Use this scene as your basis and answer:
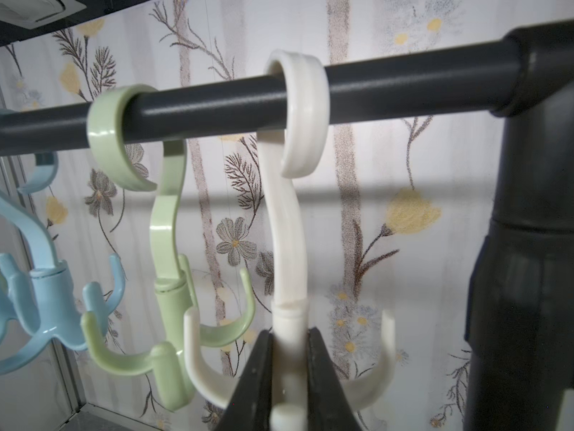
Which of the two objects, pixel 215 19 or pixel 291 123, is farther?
pixel 215 19

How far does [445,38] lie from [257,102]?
14.84 inches

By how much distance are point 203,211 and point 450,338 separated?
0.50 m

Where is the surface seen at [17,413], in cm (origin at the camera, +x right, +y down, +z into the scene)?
(-73.4, 50.2, 66.9)

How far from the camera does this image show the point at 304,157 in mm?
80

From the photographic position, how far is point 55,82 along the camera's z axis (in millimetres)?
536

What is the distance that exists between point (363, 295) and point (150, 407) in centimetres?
70.2

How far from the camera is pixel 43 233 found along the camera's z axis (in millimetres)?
165

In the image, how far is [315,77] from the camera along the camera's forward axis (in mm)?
76

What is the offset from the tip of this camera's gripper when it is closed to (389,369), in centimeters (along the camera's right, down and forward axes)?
(4.2, 1.0, 0.4)

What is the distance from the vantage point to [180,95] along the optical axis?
3.61 inches

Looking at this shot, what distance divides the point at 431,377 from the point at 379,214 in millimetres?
292

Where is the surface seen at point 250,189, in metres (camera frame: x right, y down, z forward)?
(-0.070, -0.048, 0.464)

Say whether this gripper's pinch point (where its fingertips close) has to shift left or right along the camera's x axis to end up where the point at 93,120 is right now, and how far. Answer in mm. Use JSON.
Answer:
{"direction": "left", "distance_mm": 74}

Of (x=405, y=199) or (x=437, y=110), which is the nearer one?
(x=437, y=110)

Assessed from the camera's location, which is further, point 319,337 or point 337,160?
point 337,160

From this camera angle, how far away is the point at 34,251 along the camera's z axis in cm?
16.6

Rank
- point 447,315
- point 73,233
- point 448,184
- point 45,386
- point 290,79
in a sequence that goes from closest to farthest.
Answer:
point 290,79
point 448,184
point 447,315
point 73,233
point 45,386

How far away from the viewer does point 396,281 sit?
41.9 cm

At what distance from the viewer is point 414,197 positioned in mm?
379

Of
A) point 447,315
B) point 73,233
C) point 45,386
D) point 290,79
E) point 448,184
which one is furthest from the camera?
point 45,386

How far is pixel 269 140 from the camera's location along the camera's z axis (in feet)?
0.29

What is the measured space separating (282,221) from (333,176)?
0.34 metres

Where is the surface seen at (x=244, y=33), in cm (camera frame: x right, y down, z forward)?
(-7.1, -28.6, 39.9)

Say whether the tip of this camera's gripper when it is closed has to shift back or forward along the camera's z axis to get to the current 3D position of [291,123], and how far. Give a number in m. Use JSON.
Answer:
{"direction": "back", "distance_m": 0.021}

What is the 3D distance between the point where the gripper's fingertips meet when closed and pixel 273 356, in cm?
1.1

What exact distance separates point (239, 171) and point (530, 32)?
41.9 cm
